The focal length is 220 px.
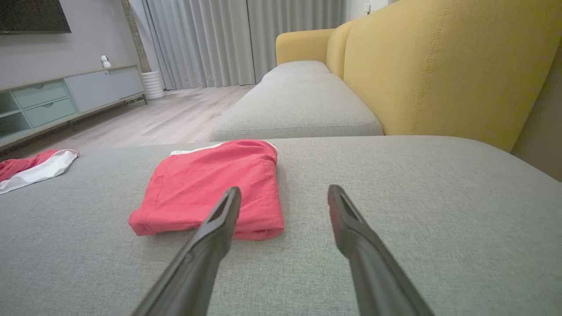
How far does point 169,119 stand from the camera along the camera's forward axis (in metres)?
2.172

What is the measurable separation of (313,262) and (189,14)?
14.082ft

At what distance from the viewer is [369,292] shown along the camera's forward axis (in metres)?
0.063

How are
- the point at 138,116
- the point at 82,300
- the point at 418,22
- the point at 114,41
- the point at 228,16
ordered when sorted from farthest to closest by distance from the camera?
the point at 228,16 → the point at 114,41 → the point at 138,116 → the point at 418,22 → the point at 82,300

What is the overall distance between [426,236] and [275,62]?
12.915 feet

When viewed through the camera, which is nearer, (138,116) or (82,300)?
(82,300)

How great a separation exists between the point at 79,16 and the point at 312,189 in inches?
138.16

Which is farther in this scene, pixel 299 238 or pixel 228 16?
pixel 228 16

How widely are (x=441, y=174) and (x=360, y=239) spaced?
30.3 centimetres

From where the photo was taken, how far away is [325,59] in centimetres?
262.2

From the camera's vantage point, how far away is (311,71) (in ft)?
5.196

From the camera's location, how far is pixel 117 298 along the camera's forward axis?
184mm

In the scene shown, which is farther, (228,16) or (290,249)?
(228,16)

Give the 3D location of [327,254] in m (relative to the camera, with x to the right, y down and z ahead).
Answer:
(0.044, 0.074, 0.204)

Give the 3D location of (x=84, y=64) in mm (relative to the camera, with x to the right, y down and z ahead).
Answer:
(-2225, -1253, 2333)

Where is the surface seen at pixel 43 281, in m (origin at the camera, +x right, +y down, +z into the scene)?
(-0.236, 0.105, 0.200)

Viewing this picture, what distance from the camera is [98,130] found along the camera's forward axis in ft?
6.770

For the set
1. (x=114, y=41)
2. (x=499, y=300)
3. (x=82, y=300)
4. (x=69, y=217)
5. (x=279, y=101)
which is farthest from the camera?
(x=114, y=41)

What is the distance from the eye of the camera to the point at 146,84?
122.61 inches

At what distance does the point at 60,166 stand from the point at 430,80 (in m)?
0.819

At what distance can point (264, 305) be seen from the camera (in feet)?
0.564

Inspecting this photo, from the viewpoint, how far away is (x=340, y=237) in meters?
0.086

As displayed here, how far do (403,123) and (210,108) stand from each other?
2.271 m
